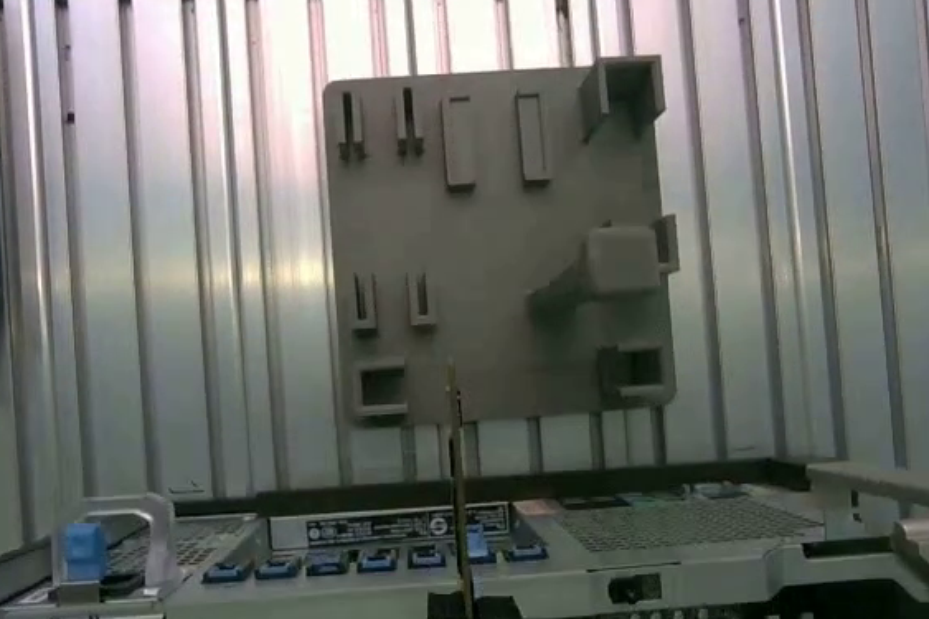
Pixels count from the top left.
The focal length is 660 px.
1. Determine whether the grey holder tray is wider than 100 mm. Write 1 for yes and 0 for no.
1
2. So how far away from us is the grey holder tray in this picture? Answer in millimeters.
Approximately 405 mm.
